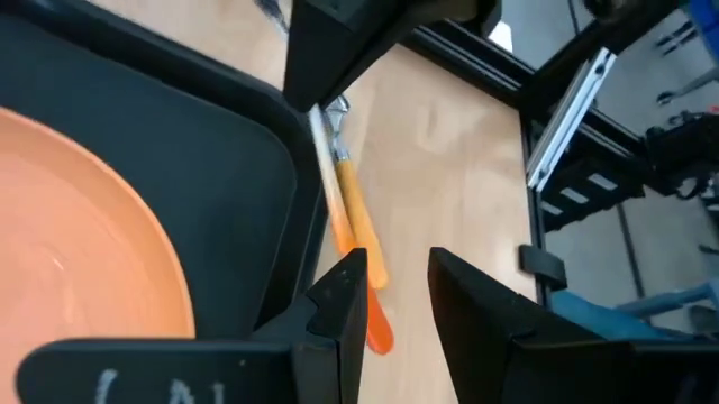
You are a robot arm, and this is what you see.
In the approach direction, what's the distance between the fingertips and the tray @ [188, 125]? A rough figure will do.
about 14cm
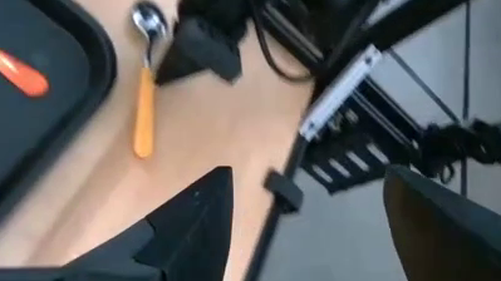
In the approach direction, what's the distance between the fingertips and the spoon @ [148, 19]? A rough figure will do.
about 37cm
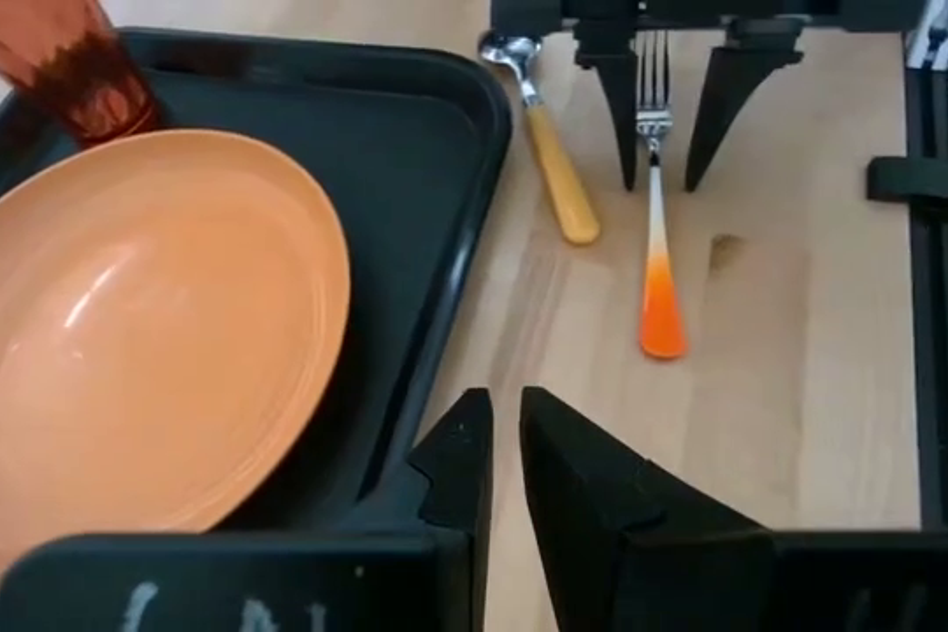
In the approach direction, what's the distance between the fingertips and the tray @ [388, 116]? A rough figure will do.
about 29cm
